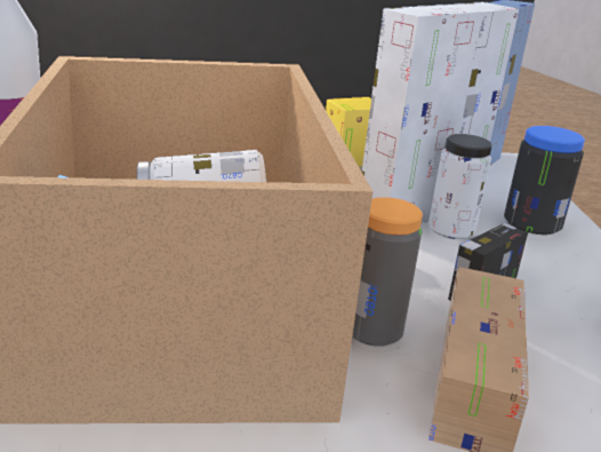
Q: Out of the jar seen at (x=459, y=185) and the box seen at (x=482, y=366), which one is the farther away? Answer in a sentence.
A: Seen from the camera, of the jar seen at (x=459, y=185) and the box seen at (x=482, y=366) the further one is the jar.
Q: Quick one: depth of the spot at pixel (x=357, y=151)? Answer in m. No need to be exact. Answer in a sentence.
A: As far as I can tell, the spot at pixel (x=357, y=151) is 1.06 m from the camera.
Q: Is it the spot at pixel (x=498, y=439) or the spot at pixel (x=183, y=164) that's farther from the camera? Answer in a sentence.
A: Of the two, the spot at pixel (x=498, y=439) and the spot at pixel (x=183, y=164), the farther is the spot at pixel (x=183, y=164).
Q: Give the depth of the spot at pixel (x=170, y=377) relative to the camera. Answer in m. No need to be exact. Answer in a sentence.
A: The estimated depth of the spot at pixel (x=170, y=377) from the camera is 0.55 m.
